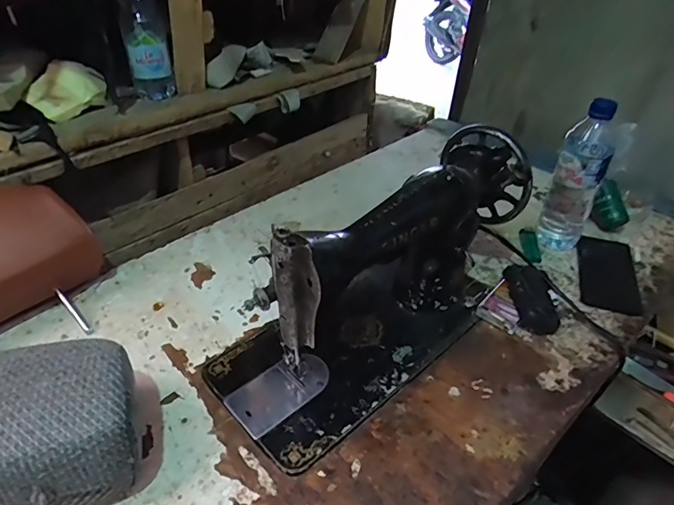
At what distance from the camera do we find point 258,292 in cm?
48.6

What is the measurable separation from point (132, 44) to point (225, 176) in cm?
26.3

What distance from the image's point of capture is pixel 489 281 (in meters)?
0.680

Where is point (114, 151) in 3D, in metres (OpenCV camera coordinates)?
(-0.335, -0.152, 0.706)

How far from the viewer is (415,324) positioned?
60.9 centimetres

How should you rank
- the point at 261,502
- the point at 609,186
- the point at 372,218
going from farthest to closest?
the point at 609,186 → the point at 372,218 → the point at 261,502

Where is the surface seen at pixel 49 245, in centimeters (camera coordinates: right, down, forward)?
(-35.9, -0.9, 58.7)

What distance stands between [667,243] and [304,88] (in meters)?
0.709

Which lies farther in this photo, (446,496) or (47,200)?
(47,200)

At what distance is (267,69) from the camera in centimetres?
92.3

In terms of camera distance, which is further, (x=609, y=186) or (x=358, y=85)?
(x=358, y=85)

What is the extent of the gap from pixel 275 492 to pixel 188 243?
0.420 m

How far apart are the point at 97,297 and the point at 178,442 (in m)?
0.271

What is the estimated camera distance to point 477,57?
3.414 feet

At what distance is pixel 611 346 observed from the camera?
0.586m

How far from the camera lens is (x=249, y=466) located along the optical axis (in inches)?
18.01

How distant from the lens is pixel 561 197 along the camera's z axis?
2.356 ft

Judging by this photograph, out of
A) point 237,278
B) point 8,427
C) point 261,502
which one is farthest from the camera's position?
point 237,278

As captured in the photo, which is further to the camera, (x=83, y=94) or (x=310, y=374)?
(x=83, y=94)

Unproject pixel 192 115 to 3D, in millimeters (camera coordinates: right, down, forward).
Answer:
(-241, -228, 780)

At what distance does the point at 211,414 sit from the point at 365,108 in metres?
0.792

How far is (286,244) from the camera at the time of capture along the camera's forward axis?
426mm

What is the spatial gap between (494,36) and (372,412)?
0.876m
